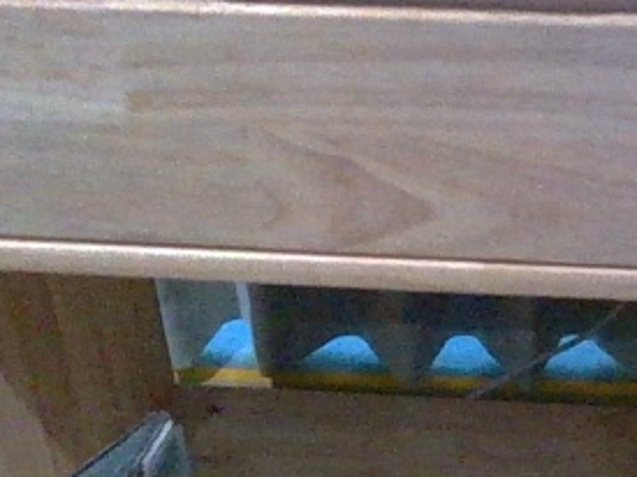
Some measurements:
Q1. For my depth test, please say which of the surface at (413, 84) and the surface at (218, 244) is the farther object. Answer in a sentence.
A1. Depth comparison of the surface at (413, 84) and the surface at (218, 244): the farther is the surface at (218, 244).

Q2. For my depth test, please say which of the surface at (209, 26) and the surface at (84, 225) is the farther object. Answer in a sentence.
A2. Depth comparison of the surface at (209, 26) and the surface at (84, 225): the farther is the surface at (84, 225).

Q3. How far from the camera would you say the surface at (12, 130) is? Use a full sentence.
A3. The distance between the camera and the surface at (12, 130) comes out to 48.1 centimeters.

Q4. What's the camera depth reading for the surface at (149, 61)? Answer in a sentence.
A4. Relative to the camera, the surface at (149, 61) sits at a depth of 44.7 centimeters.

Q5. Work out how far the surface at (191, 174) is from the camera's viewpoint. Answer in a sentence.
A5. From the viewpoint of this photo, the surface at (191, 174) is 47.3 centimeters away.

